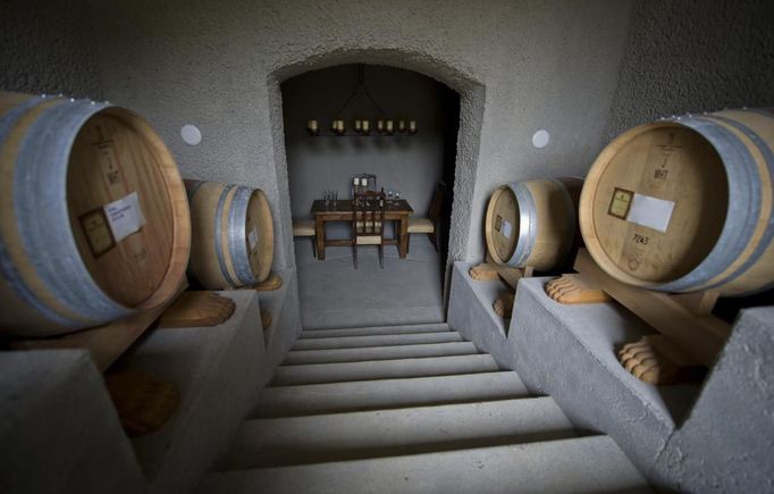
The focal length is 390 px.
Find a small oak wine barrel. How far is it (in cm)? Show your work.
Position in the image: (229, 234)
Edge pixels: (218, 183), (240, 285)
Size in pixels = sqrt((240 - 218)**2 + (285 - 183)**2) = 104 px
Real size ~ 62.4 cm
Depth = focal length * real size / size in pixels = 390 * 62.4 / 104 = 234.0 cm
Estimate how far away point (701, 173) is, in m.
1.538
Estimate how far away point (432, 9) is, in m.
2.712
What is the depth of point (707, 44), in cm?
243.0
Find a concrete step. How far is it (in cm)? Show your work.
Position in the image: (395, 430)
Edge pixels: (232, 448), (565, 417)
Size in pixels = sqrt((565 - 232)**2 + (448 - 417)**2) = 334 px
Real size ~ 162.3 cm
Depth = focal length * real size / size in pixels = 390 * 162.3 / 334 = 189.5 cm
